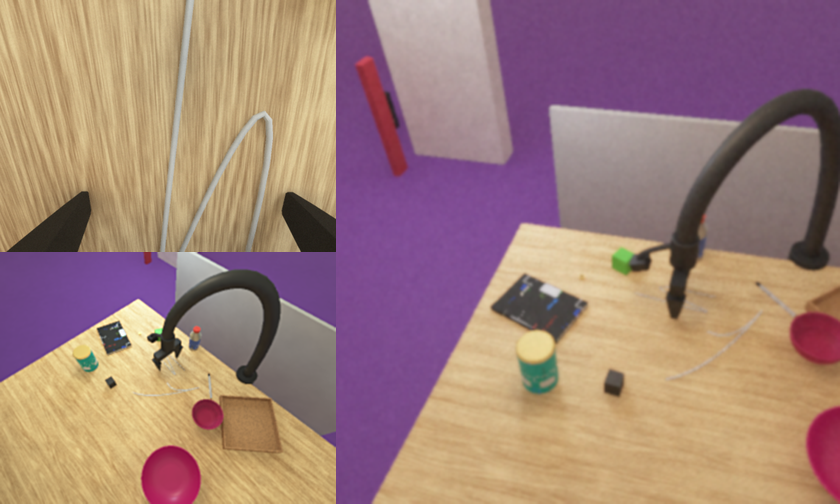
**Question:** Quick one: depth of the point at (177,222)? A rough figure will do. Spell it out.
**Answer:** Thirteen centimetres.

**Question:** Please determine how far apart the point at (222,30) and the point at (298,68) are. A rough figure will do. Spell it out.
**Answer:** Four centimetres.

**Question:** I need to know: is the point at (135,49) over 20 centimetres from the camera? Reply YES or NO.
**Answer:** NO.

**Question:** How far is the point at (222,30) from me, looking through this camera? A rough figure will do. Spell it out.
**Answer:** Nine centimetres.

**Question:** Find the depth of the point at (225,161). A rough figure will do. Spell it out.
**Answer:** Eleven centimetres.

